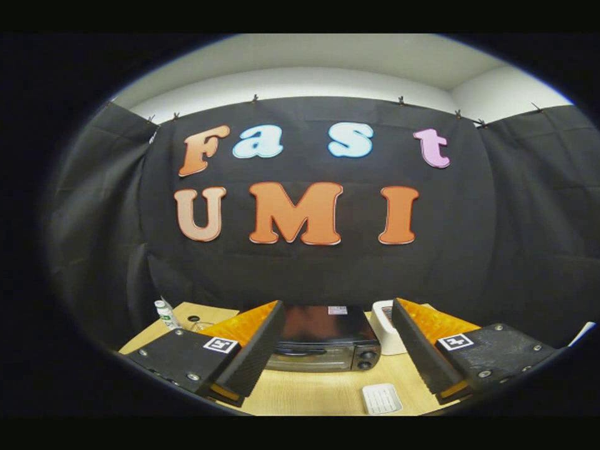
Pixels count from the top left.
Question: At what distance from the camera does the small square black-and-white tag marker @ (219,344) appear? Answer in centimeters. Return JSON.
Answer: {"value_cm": 7.6}

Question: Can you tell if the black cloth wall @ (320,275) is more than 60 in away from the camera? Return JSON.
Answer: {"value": false}

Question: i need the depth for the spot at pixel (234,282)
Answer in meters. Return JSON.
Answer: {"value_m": 0.810}

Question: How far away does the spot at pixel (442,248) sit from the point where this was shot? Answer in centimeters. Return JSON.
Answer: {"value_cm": 70.5}

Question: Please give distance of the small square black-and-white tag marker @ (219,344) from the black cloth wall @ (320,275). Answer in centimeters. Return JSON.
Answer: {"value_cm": 71.6}

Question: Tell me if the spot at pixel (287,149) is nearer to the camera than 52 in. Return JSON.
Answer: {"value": true}

